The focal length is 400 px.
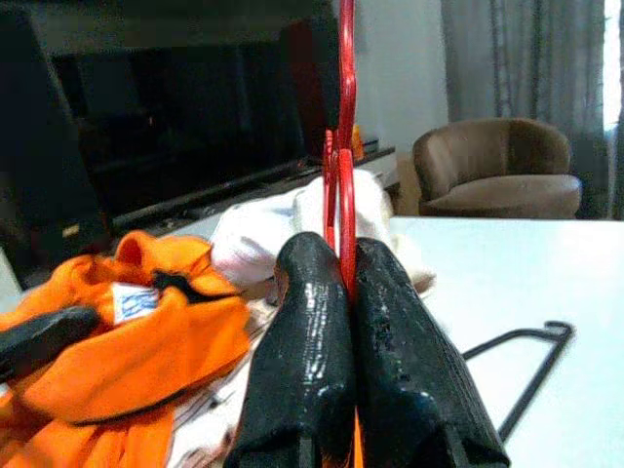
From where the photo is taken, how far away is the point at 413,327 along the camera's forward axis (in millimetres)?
65

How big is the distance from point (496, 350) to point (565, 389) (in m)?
0.063

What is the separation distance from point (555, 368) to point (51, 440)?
35.3cm

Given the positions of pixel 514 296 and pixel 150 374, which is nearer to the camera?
pixel 150 374

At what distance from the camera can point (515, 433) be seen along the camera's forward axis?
254 mm

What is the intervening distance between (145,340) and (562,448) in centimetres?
27.1

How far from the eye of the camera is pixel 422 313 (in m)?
0.069

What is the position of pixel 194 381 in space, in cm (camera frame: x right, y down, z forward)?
(-8.3, 11.1, 27.8)

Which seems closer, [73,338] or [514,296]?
[73,338]

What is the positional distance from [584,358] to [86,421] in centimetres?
35.9

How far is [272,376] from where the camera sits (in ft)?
0.194

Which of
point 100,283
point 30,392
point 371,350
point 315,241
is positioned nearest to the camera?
point 371,350

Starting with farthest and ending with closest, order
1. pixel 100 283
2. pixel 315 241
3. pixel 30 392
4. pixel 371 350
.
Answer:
pixel 100 283 → pixel 30 392 → pixel 315 241 → pixel 371 350

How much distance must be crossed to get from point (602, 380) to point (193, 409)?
0.291 meters

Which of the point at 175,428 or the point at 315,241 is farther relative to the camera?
the point at 175,428

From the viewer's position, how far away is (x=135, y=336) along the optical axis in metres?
0.255

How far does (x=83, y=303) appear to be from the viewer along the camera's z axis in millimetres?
287

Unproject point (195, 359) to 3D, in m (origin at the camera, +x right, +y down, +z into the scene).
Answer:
(-0.083, 0.096, 0.281)

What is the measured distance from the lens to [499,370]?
311 millimetres

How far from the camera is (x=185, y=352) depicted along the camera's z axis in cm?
27.6

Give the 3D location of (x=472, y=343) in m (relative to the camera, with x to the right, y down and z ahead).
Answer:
(0.144, 0.105, 0.348)

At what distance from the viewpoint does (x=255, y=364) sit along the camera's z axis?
0.063 metres

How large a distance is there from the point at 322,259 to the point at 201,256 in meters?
0.286
